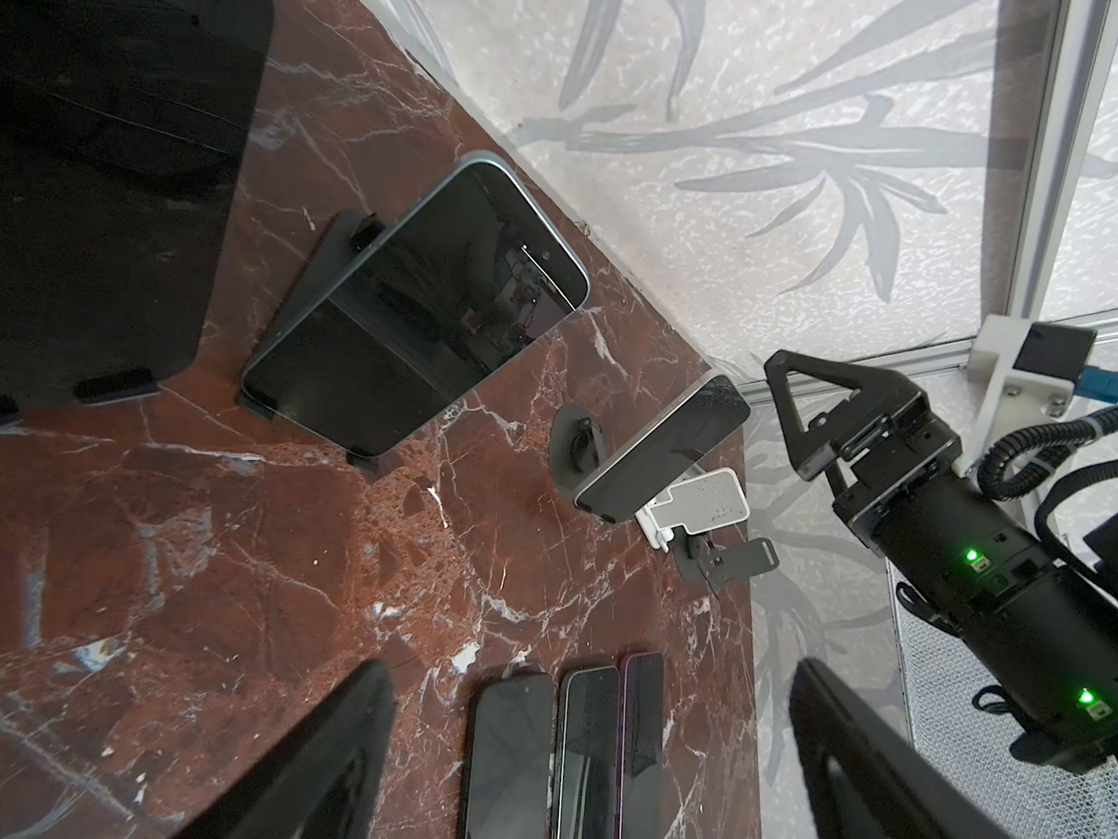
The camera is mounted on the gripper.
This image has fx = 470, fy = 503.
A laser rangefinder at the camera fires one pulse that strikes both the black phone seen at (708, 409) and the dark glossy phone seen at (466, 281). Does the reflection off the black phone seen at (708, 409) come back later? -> Yes.
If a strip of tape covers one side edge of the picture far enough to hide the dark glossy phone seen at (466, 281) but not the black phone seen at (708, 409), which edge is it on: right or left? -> Left.
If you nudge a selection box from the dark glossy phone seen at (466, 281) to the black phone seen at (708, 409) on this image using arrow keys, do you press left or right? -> Right.
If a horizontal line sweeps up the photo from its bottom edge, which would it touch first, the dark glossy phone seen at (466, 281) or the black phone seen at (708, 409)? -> The black phone.
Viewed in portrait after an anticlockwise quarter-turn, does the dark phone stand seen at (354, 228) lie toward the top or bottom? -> Bottom.
